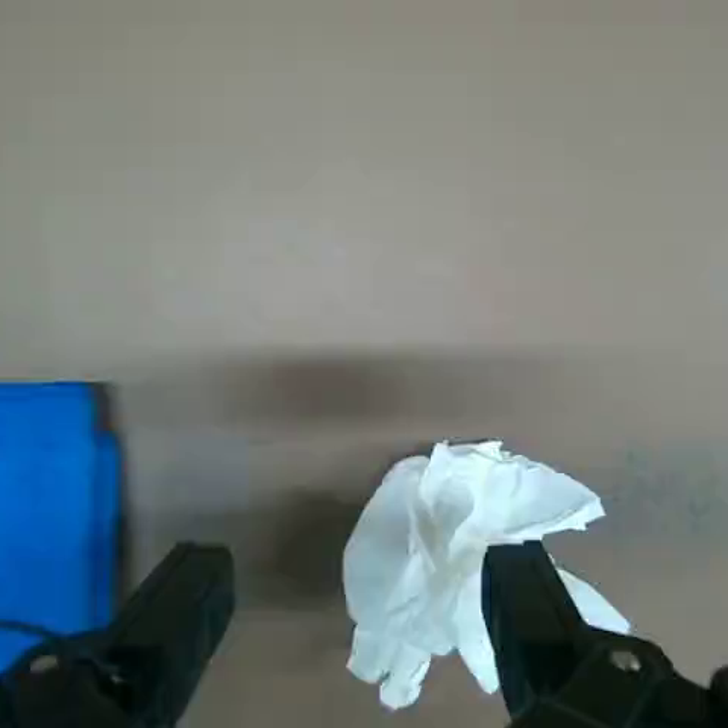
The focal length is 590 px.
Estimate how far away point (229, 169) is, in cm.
24.2
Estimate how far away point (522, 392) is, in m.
0.263
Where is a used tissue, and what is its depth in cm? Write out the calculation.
Location: (449, 504)
Opposite edges: (379, 682), (517, 456)
Span in the image = sqrt((517 - 379)^2 + (682 - 456)^2) = 265 px
Physical span ≈ 10.5 cm
Depth = focal length * physical span / span in the image = 590 * 10.5 / 265 = 23.4 cm
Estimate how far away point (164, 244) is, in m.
0.240
